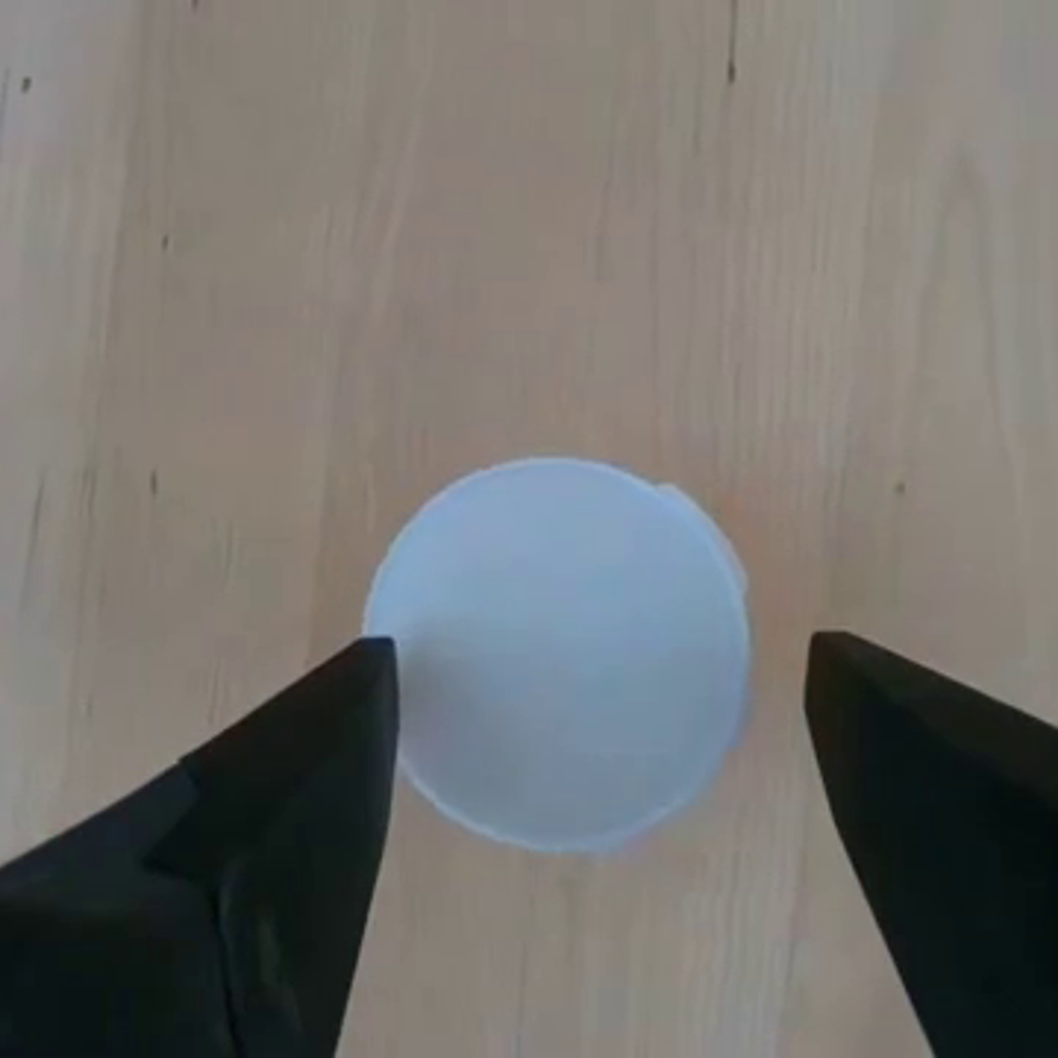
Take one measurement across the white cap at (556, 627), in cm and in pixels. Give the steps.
True size: about 4.4 cm
Edges: (556, 459), (556, 850)
Size in the image = 850 - 459 = 391 px
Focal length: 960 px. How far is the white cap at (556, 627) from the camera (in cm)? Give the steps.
Distance = focal length * true size / size in the image = 960 * 4.4 / 391 = 10.8 cm
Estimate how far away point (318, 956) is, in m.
0.077
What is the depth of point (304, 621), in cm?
17.9
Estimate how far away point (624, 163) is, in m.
0.171
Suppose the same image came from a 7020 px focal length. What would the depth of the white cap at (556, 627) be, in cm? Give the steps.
Distance = focal length * true size / size in the image = 7020 * 4.4 / 391 = 79.0 cm
